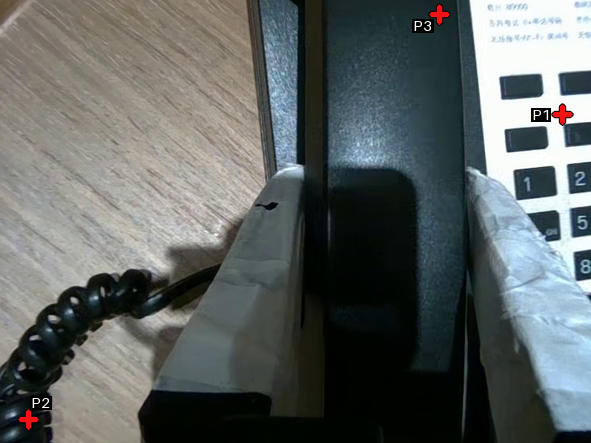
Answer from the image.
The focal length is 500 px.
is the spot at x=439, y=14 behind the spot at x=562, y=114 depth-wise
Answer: No
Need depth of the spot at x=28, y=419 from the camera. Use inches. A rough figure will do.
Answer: About 7 inches
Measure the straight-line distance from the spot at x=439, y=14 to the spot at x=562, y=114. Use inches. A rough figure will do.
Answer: About 4 inches
